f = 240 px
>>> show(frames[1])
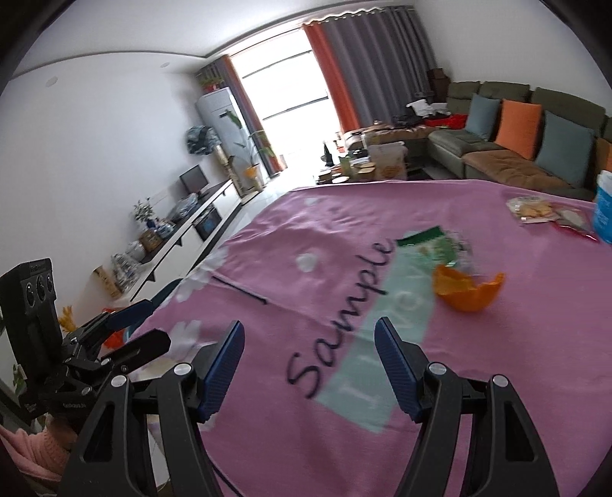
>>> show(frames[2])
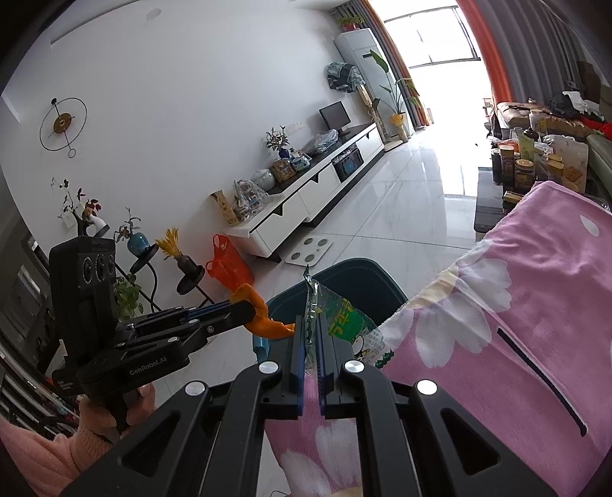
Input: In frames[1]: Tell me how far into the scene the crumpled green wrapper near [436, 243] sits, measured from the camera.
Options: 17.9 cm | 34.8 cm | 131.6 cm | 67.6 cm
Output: 17.9 cm
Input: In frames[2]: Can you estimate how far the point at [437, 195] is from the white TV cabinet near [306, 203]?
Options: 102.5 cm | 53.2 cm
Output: 102.5 cm
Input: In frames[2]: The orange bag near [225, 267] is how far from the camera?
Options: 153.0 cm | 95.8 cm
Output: 153.0 cm
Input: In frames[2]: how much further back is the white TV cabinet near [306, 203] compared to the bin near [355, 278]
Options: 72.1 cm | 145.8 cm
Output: 145.8 cm
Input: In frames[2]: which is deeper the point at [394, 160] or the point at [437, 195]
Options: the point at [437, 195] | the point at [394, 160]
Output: the point at [394, 160]
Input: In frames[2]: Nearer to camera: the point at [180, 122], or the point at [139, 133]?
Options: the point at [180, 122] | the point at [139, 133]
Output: the point at [139, 133]
